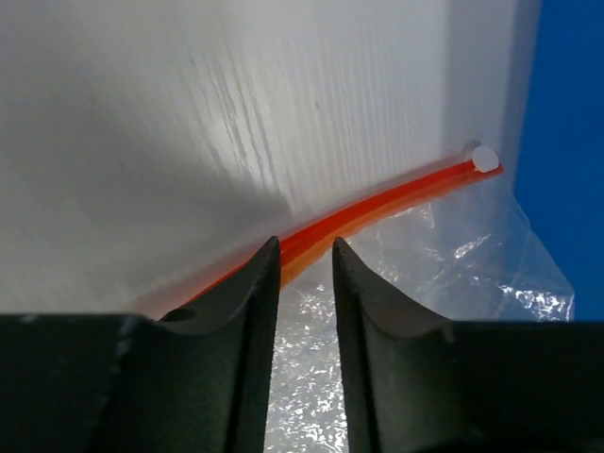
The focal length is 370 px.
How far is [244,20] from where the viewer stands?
13.2 centimetres

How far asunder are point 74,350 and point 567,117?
0.232m

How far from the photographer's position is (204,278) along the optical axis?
15.7cm

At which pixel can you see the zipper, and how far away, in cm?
(396, 198), 19.4 cm

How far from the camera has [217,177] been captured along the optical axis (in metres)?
0.146

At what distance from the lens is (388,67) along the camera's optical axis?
0.171m

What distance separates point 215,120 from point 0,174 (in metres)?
0.069

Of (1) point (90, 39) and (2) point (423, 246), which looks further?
(2) point (423, 246)

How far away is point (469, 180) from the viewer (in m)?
0.221

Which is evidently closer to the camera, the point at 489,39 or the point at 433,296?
the point at 489,39

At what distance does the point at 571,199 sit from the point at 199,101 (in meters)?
0.196

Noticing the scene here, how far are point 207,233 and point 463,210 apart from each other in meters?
0.163

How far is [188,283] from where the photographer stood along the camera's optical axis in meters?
0.154

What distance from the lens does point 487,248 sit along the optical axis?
24.7cm

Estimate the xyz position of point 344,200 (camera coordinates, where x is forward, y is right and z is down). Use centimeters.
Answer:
(18.3, 1.9, -1.4)

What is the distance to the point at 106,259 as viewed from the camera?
13.4cm

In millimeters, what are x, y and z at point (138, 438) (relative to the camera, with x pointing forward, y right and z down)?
(45, -21, 26)

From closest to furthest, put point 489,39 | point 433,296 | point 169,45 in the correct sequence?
1. point 169,45
2. point 489,39
3. point 433,296
